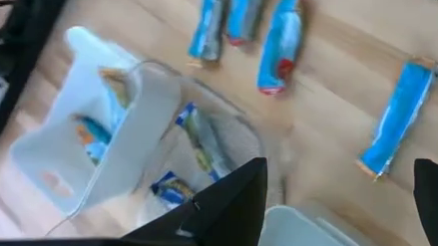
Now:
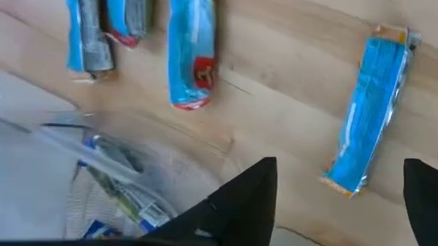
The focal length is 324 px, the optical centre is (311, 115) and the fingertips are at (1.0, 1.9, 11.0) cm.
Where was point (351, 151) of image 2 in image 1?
[381, 141]
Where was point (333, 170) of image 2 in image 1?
[365, 154]
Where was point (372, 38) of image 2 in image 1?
[408, 63]
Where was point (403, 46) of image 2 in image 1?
[430, 71]
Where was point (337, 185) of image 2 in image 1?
[366, 167]
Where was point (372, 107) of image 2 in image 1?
[402, 111]
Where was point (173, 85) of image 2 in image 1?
[261, 74]
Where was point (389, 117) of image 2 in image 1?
[413, 120]
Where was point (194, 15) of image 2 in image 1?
[287, 31]
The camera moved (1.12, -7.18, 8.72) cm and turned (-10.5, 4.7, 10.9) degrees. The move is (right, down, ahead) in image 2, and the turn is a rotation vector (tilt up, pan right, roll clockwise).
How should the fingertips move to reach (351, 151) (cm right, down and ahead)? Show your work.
Same point in image 1: (381, 141)
Lens distortion: small
With the camera's turn undone = (381, 141) rotated by (10.5, -4.7, -10.9) degrees = (352, 71)
Shift in y = 71 − 151 = -80 px
Pixels from centre = 71 − 115 = -44 px
Depth = (focal length × move down − pixels from centre × move ahead) ÷ shift = (324 × (-7.18) − (-44) × 8.72) ÷ (-80) = (-2326.32 − (-383.68)) ÷ (-80) = -1942.64 ÷ (-80) = 24.3 cm
Right of the camera = (x − centre x) × depth ÷ focal length = (351 − 311) × 24.3 ÷ 324 = 3.0 cm
Down from the camera = (y − centre y) × depth ÷ focal length = (151 − 115) × 24.3 ÷ 324 = 2.7 cm
Offset = (right, down, depth) − fingertips = (3.0, 2.7, 24.3) − (1.0, 1.9, 11.0) = (2.0, 0.8, 13.3) cm
Would closing now pinch that exact spot? no
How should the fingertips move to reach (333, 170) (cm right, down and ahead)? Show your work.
Same point in image 1: (365, 154)
Lens distortion: small
With the camera's turn undone = (365, 154) rotated by (10.5, -4.7, -10.9) degrees = (339, 86)
Shift in y = 86 − 170 = -84 px
Pixels from centre = 86 − 115 = -29 px
Depth = (focal length × move down − pixels from centre × move ahead) ÷ shift = (324 × (-7.18) − (-29) × 8.72) ÷ (-84) = (-2326.32 − (-252.88)) ÷ (-84) = -2073.44 ÷ (-84) = 24.7 cm
Right of the camera = (x − centre x) × depth ÷ focal length = (333 − 311) × 24.7 ÷ 324 = 1.7 cm
Down from the camera = (y − centre y) × depth ÷ focal length = (170 − 115) × 24.7 ÷ 324 = 4.2 cm
Offset = (right, down, depth) − fingertips = (1.7, 4.2, 24.7) − (1.0, 1.9, 11.0) = (0.7, 2.3, 13.7) cm
Would closing now pinch that exact spot? no
